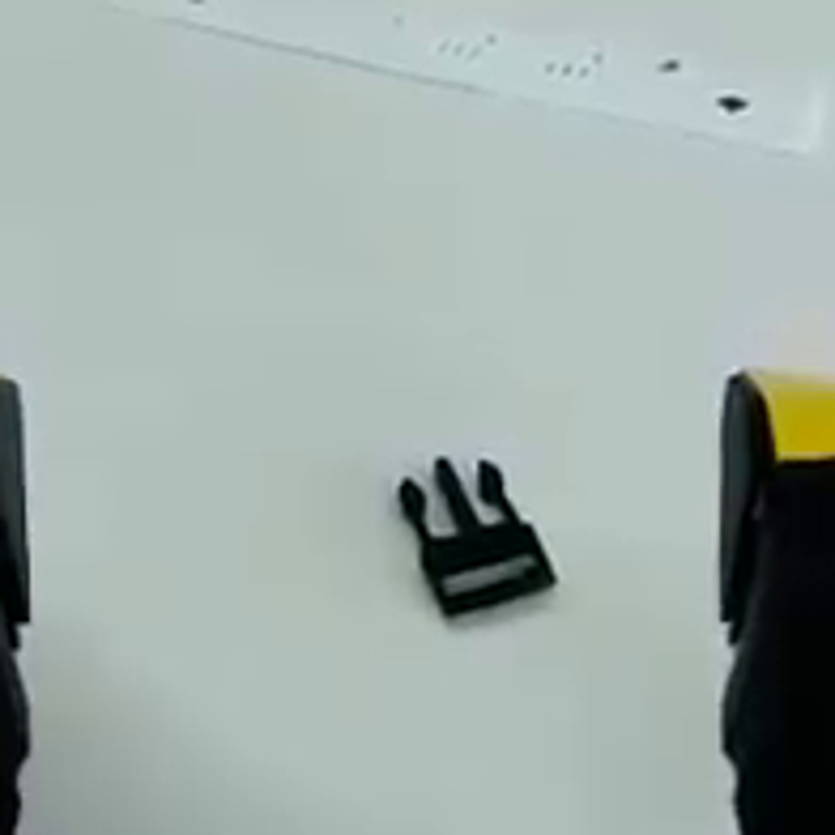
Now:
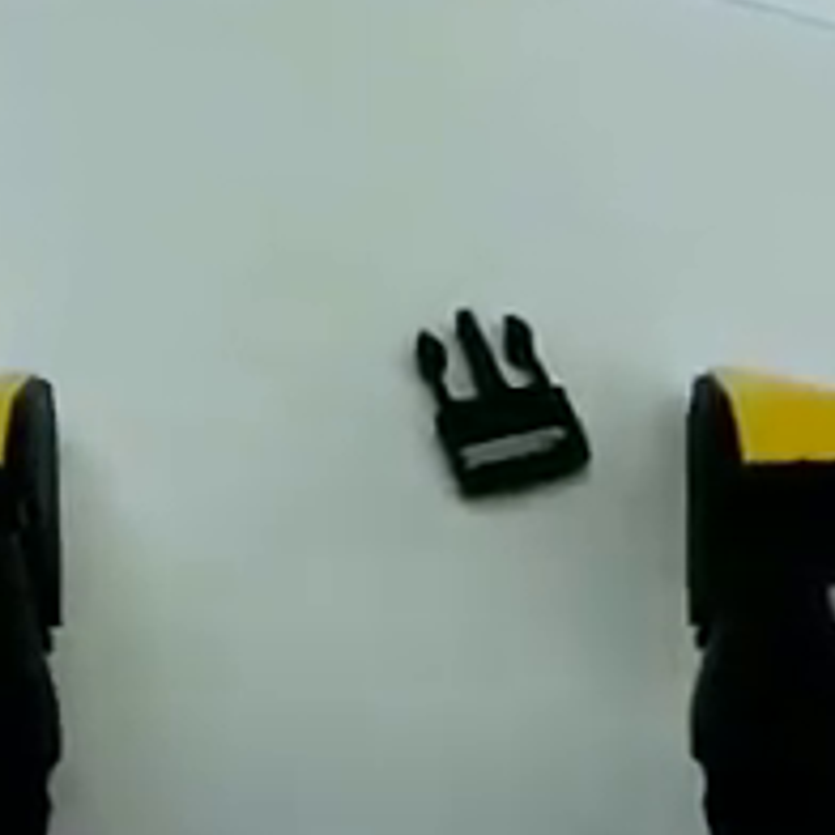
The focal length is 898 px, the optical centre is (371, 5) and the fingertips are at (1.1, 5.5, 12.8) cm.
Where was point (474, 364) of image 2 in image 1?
[452, 505]
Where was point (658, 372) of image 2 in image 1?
[616, 519]
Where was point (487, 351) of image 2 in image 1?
[463, 493]
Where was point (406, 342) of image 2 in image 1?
[389, 488]
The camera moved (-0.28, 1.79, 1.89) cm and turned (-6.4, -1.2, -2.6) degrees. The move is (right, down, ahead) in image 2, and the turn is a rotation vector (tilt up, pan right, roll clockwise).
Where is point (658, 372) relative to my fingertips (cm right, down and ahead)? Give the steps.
In image 1: (616, 519)
Lens distortion: too large to triangulate
Depth by eye ≈ 13.6 cm
Right of the camera ≈ 4.8 cm
Down from the camera ≈ 6.2 cm
Offset = (right, down, depth) − fingertips = (4.8, 6.2, 13.6) − (1.1, 5.5, 12.8) = (3.7, 0.7, 0.8) cm
Between the fingers? maybe
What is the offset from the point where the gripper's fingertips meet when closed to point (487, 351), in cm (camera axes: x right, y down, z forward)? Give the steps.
In image 1: (463, 493)
Lens distortion: large, but it has little effect on this depth
Corrected for the turn = (463, 493) rotated by (6.4, 1.2, 2.6) degrees = (458, 375)
Parallax in x = 458 − 487 = -29 px
Pixels from centre = 458 − 371 = 87 px
Depth = (focal length × move right − pixels from centre × move ahead) ÷ parallax = (898 × (-0.28) − 87 × 1.89) ÷ (-29) = (-251.44 − 164.43) ÷ (-29) = -415.87 ÷ (-29) = 14.3 cm
Right of the camera ≈ 2.0 cm
Down from the camera ≈ 5.8 cm
Offset = (right, down, depth) − fingertips = (2.0, 5.8, 14.3) − (1.1, 5.5, 12.8) = (0.9, 0.3, 1.5) cm
Between the fingers? no
